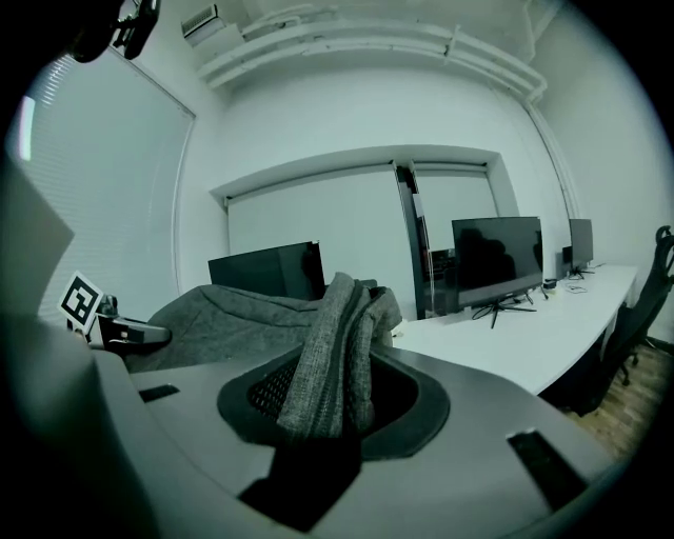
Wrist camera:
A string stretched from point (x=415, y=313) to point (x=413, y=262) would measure 13 in.
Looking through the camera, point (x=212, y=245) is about 37 in away.
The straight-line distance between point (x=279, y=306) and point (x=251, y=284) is 20 in.
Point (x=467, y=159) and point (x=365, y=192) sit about 33 in from each other.
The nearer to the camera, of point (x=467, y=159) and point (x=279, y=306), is point (x=279, y=306).
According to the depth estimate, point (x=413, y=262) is 37 in from the camera.
